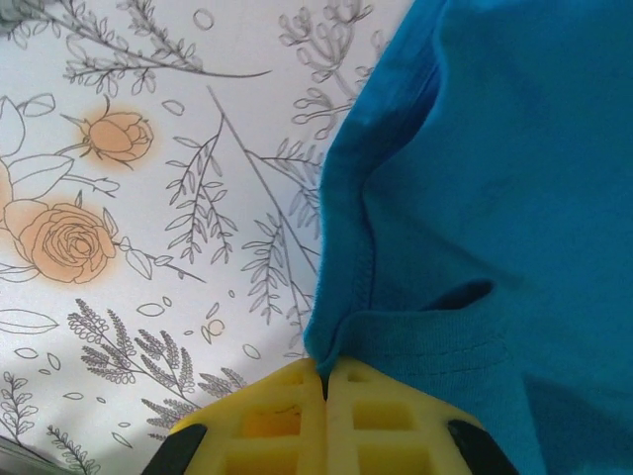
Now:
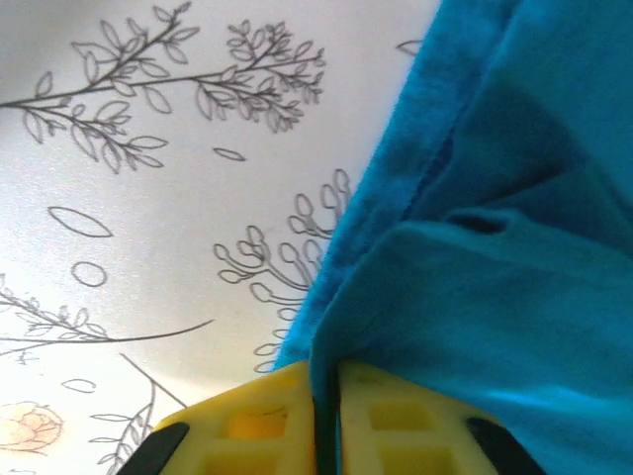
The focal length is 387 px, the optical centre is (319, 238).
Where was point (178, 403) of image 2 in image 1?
[236, 139]
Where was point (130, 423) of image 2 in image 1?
[199, 150]
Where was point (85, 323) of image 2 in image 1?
[191, 55]
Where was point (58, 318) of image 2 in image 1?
[176, 48]
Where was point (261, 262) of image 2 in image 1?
[306, 34]
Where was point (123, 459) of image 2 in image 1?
[185, 188]
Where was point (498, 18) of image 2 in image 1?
out of view
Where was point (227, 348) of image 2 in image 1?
[277, 96]
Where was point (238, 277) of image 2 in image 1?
[291, 42]
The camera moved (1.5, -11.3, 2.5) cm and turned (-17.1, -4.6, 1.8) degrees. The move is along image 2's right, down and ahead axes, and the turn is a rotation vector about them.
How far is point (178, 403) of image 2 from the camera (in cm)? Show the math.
In image 1: (236, 139)
Lens distortion: small
Corrected for the turn = (236, 139) rotated by (17.1, 4.6, -1.8) degrees = (254, 7)
Disparity in y = 7 - 403 = -396 px
Pixels from centre = 7 - 238 = -231 px
Depth = (focal length · move down - pixels from centre · move ahead) / disparity = (387 · (-11.3) - (-231) · 2.5) / (-396) = (-4373.1 - (-577.5)) / (-396) = -3795.6 / (-396) = 9.6 cm
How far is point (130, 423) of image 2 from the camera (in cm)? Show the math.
In image 1: (199, 150)
Lens distortion: small
Corrected for the turn = (199, 150) rotated by (17.1, 4.6, -1.8) degrees = (215, 23)
Disparity in y = 23 - 423 = -400 px
Pixels from centre = 23 - 238 = -215 px
Depth = (focal length · move down - pixels from centre · move ahead) / disparity = (387 · (-11.3) - (-215) · 2.5) / (-400) = (-4373.1 - (-537.5)) / (-400) = -3835.6 / (-400) = 9.6 cm
